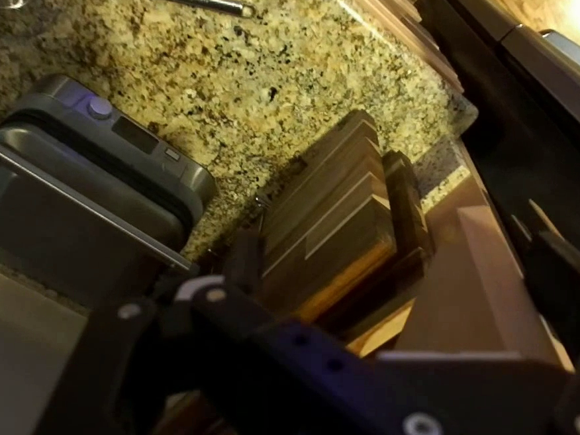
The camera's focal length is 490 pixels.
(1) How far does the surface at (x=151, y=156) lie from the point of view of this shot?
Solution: 71 centimetres
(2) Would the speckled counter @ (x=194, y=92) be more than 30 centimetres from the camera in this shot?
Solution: yes
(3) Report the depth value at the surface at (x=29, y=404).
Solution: 71 centimetres
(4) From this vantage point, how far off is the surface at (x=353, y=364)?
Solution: 9 centimetres
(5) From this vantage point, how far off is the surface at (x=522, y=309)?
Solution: 14 centimetres
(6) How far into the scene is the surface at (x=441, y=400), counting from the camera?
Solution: 8 centimetres
